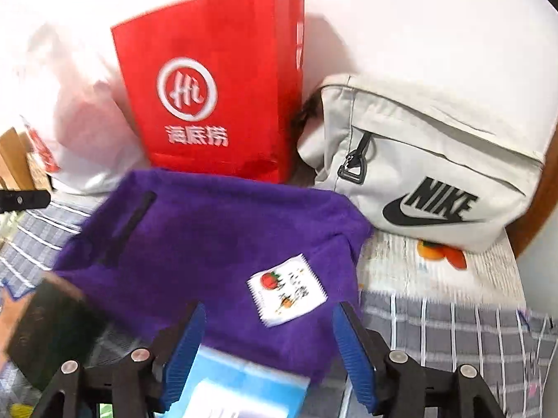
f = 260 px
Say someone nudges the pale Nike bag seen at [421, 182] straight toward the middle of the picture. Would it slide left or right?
left
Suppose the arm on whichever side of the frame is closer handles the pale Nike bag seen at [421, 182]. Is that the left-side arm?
no
